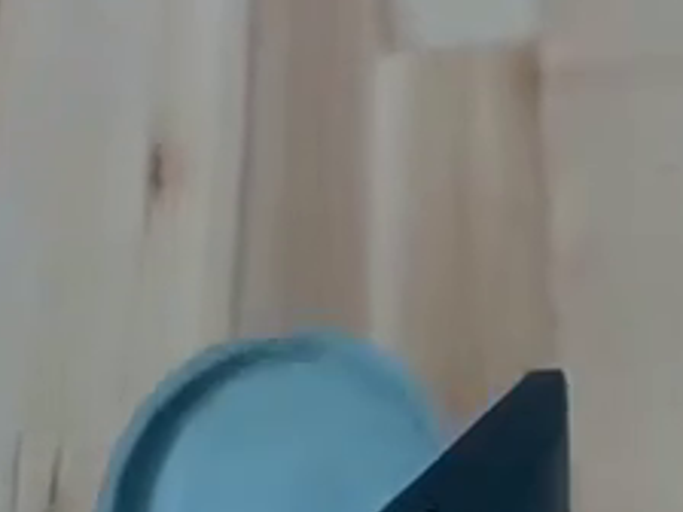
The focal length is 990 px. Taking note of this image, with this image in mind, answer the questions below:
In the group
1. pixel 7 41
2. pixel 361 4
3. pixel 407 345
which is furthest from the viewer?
pixel 7 41

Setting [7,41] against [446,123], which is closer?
[446,123]

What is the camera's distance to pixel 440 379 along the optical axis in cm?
21.9

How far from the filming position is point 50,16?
0.284m

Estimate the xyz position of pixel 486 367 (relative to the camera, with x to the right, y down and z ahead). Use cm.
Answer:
(3.2, 2.5, 21.7)

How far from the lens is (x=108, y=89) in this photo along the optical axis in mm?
271

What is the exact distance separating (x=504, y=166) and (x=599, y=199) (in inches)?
0.95

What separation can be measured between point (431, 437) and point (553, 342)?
0.033 metres

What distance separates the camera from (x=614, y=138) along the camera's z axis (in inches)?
8.79

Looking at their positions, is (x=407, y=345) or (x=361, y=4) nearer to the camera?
(x=407, y=345)

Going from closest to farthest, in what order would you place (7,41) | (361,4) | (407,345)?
(407,345) < (361,4) < (7,41)

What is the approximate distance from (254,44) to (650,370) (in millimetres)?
131

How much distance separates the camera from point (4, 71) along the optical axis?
0.928 feet

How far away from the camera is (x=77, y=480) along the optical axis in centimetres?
23.9

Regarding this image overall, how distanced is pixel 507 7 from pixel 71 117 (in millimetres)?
115

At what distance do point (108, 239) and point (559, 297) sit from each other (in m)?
0.112

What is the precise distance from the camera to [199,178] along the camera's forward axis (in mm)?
254

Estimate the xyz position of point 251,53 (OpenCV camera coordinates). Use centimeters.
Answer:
(-2.2, -5.2, 26.2)

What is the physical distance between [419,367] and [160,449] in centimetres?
5.9

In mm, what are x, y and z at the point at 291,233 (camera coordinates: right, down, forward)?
(-11, -5, 242)

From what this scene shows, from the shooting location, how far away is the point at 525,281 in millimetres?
220

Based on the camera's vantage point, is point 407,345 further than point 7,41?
No

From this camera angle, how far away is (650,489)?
0.197 m
